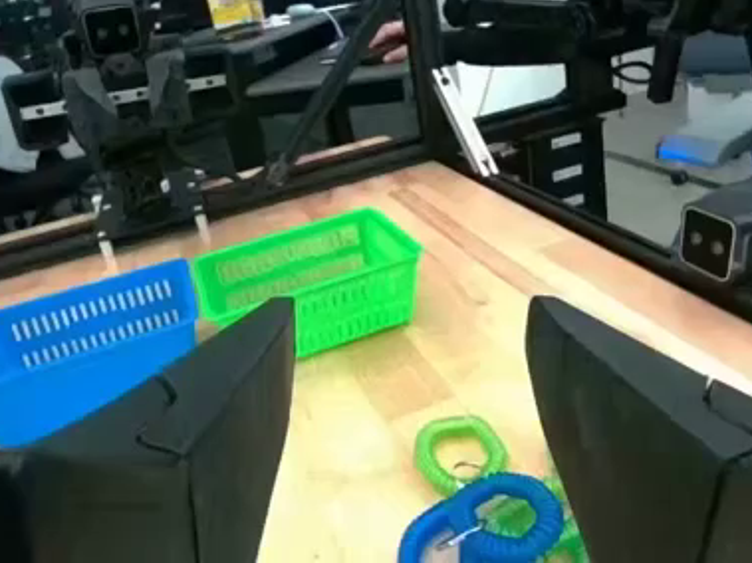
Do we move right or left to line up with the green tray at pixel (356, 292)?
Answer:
Left.
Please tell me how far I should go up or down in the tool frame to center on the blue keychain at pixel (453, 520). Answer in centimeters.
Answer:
Down: 16.2 centimeters.
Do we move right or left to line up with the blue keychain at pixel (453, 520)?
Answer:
Right.
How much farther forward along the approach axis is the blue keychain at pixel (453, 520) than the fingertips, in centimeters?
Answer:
About 11.6 centimeters.
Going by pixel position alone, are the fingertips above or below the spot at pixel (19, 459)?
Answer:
Above.
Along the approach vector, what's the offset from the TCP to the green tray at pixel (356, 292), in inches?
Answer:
About 11.5 inches.
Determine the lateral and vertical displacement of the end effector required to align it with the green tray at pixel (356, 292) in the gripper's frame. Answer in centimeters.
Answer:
Left: 1.3 centimeters, then down: 14.2 centimeters.
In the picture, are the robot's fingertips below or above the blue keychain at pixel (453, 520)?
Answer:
Above.
